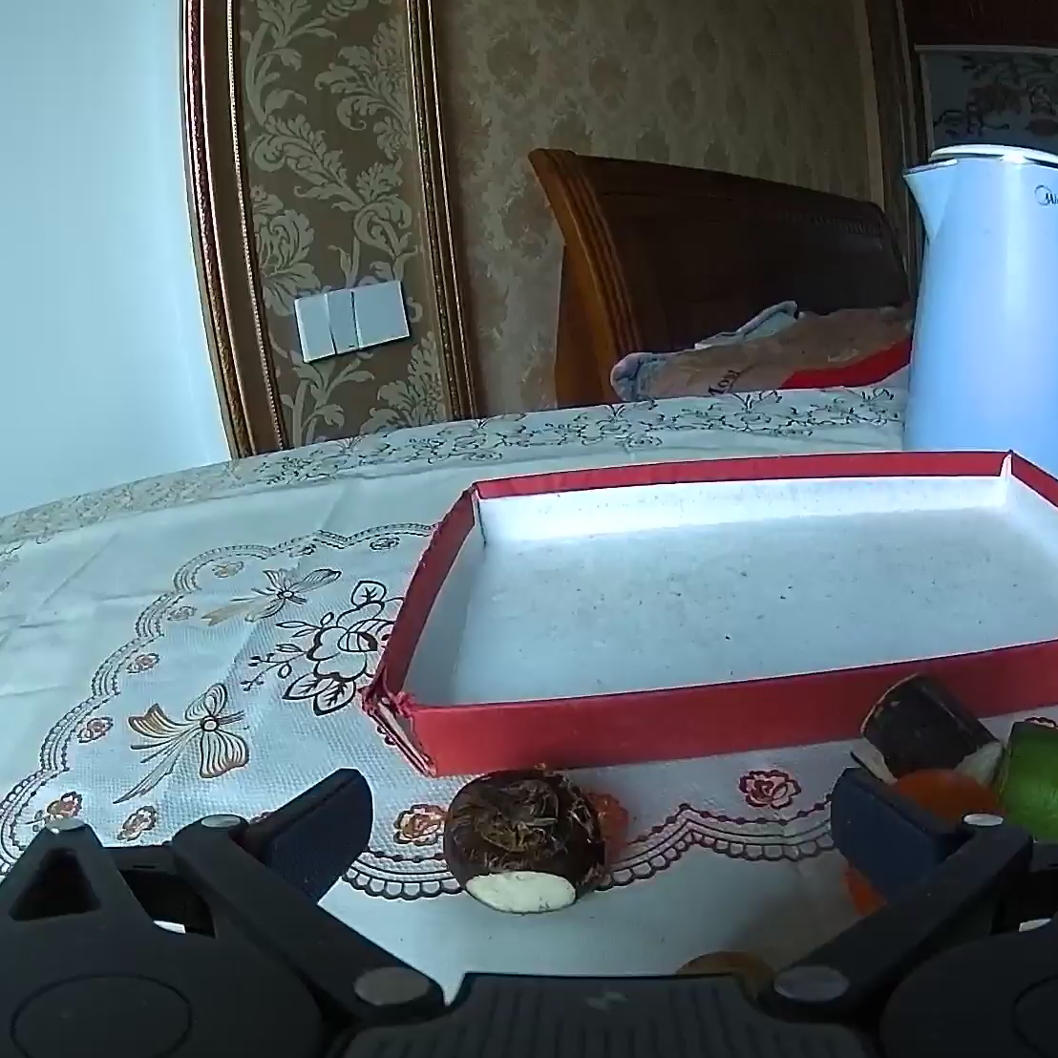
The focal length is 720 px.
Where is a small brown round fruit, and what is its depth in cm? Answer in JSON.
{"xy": [522, 841], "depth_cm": 17.0}
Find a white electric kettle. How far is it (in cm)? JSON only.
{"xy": [1010, 363], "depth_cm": 38.5}
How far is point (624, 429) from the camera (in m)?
0.573
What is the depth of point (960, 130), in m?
2.663
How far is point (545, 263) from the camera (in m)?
1.209
